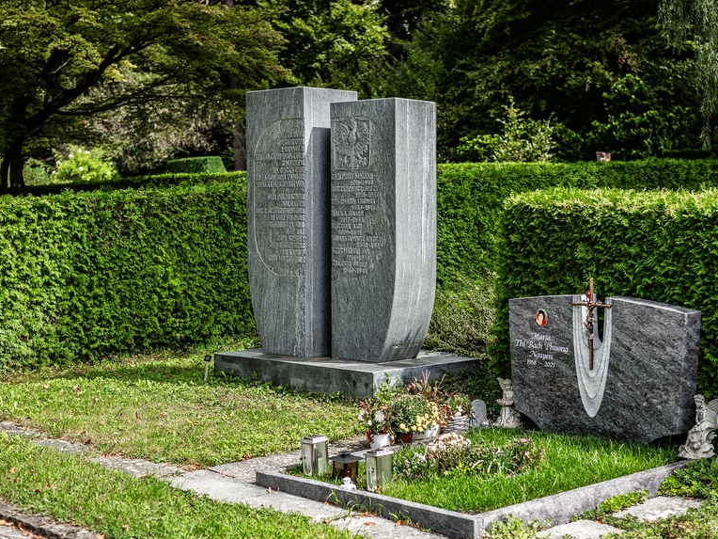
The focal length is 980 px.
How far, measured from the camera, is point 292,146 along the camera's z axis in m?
10.6

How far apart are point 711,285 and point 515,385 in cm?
193

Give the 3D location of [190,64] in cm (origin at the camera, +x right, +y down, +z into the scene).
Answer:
(-291, -353, 1702)

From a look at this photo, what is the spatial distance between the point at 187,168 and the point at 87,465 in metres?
25.2

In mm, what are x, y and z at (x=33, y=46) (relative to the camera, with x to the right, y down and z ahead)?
(-4650, -3183, 14177)

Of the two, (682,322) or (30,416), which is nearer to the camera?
(682,322)

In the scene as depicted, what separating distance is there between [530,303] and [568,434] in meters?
1.14

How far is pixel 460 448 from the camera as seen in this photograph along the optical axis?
6.93m

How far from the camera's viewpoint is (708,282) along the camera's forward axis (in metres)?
7.61

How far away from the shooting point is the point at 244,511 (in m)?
6.31

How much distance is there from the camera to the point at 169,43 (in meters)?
16.3

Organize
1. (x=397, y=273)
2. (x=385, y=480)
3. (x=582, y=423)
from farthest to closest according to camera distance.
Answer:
(x=397, y=273), (x=582, y=423), (x=385, y=480)

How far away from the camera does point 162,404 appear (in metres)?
9.65

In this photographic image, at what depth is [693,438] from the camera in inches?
285

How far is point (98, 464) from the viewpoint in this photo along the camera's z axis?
7.49m

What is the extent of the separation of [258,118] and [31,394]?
3.78 meters

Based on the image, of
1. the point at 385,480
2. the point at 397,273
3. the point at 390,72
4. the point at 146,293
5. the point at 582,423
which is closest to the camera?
the point at 385,480

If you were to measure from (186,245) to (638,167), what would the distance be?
1011 cm

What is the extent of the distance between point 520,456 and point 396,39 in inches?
1019

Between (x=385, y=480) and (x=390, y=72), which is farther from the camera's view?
(x=390, y=72)

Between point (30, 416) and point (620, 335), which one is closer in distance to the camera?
point (620, 335)

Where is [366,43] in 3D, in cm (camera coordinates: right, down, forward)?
(21, -655, 2850)

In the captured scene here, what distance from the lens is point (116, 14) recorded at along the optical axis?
1565 centimetres
